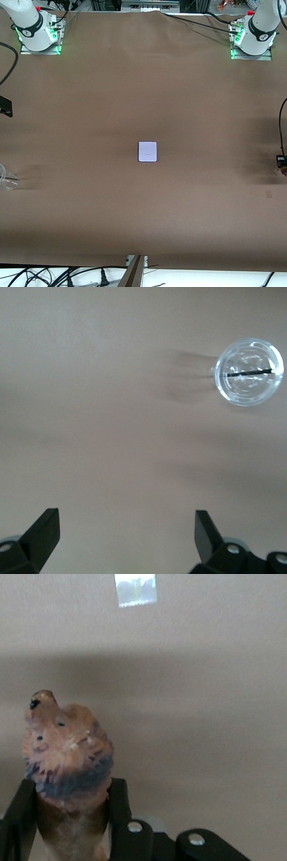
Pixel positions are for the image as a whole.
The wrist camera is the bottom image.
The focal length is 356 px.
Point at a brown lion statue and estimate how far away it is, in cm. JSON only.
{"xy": [66, 755], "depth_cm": 12.2}
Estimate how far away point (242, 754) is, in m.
0.228
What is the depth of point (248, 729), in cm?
22.6
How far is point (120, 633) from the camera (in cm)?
21.9
